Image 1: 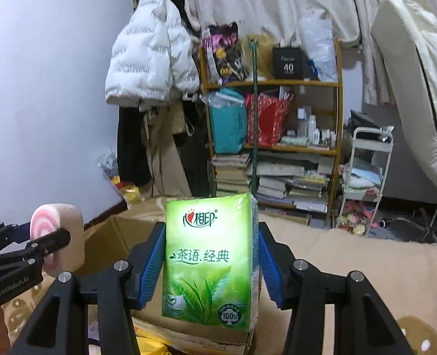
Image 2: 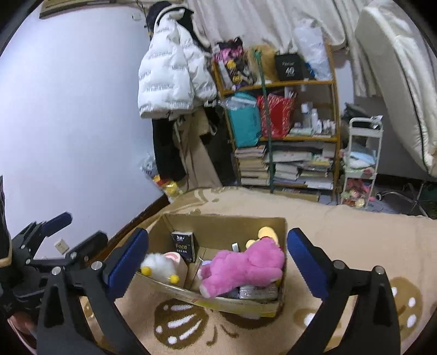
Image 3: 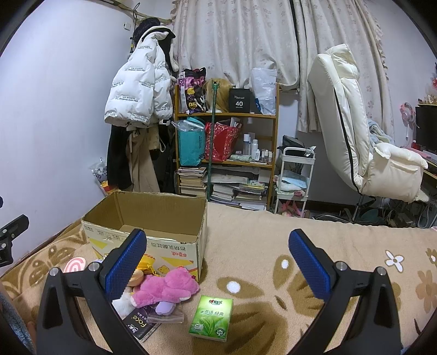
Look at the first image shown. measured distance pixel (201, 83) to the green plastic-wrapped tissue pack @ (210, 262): 101 cm.
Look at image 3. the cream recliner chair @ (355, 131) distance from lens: 55 cm.
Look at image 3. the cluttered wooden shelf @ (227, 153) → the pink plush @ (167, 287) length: 99 cm.
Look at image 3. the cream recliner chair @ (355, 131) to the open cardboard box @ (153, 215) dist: 86 cm.
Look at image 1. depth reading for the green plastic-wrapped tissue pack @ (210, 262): 9 cm.
